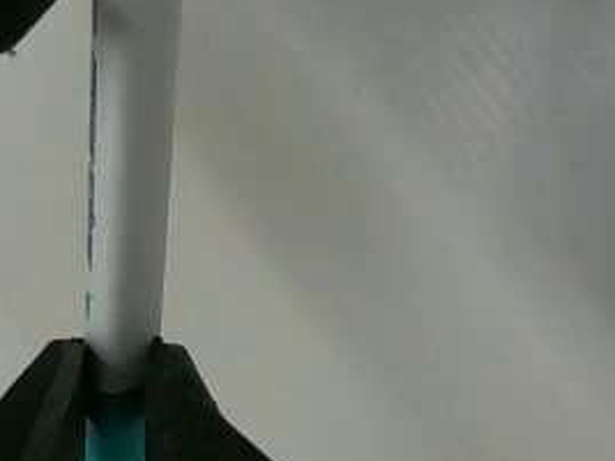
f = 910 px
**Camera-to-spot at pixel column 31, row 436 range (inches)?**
3.8

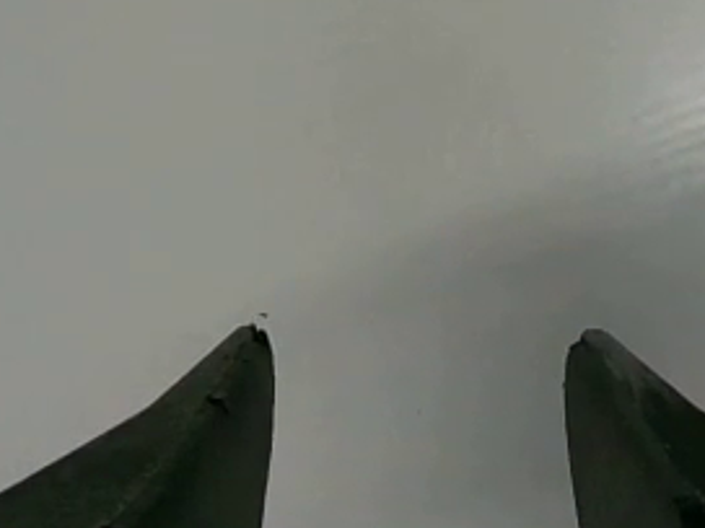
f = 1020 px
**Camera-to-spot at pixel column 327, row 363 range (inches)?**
12.5

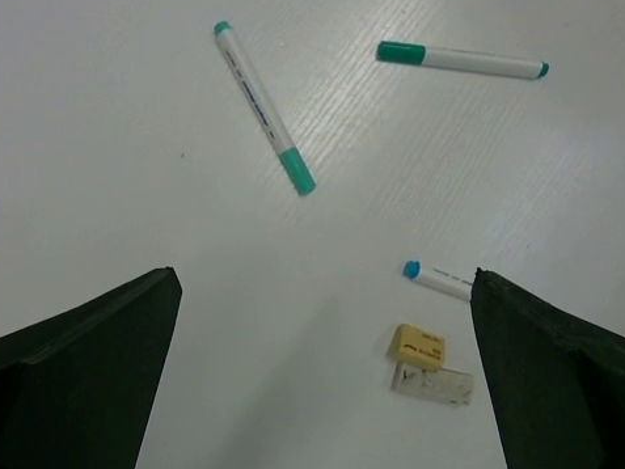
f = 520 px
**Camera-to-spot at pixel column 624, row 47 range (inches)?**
14.3

